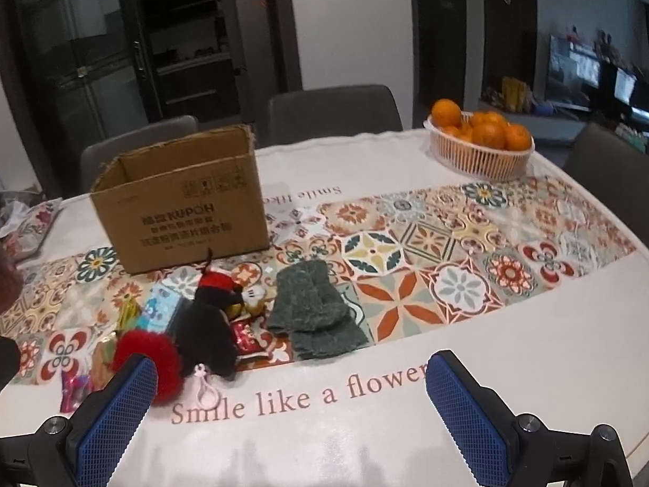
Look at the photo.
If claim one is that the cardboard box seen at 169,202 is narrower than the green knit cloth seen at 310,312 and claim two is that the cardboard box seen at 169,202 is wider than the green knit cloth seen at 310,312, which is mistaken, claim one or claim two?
claim one
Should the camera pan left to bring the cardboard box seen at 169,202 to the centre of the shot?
yes
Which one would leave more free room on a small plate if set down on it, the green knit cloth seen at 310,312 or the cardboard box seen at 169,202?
the green knit cloth
